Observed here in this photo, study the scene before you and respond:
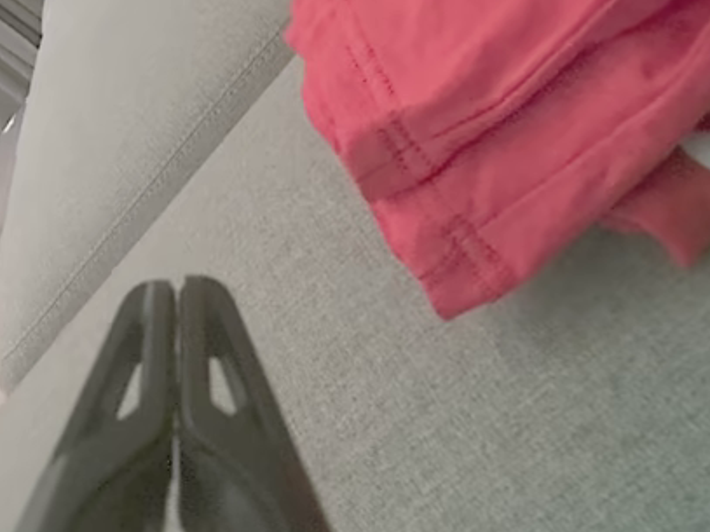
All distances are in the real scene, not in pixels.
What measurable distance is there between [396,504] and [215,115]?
462 mm

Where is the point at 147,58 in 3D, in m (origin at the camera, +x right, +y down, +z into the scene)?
(-0.177, -0.180, 0.719)

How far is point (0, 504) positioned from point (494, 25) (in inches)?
12.95

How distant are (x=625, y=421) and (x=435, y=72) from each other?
3.33 inches

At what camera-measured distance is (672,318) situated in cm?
19.5

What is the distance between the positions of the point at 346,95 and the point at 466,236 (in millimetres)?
50

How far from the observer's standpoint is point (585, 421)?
196mm

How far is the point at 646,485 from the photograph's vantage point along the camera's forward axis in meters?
0.181

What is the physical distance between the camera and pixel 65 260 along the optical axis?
0.680 meters

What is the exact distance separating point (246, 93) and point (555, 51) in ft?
1.559

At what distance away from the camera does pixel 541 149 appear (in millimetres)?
190

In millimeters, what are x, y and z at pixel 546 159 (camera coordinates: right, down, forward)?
(39, -22, 190)

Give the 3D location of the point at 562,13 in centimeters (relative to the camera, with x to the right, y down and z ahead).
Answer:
(4.1, -5.2, 18.6)

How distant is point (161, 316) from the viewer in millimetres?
93

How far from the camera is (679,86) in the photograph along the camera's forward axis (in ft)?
0.555

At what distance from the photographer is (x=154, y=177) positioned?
0.647 metres

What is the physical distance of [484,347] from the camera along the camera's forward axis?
0.223 metres

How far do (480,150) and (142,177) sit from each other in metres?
0.494
